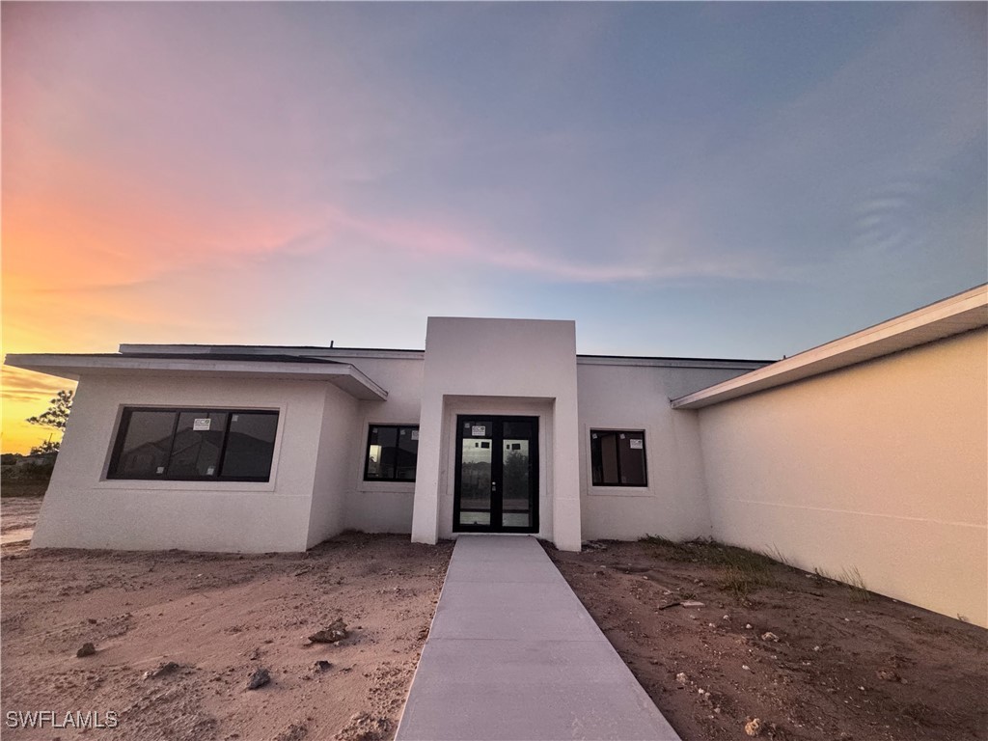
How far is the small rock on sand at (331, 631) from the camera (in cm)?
357.0
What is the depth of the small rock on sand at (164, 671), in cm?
303.3
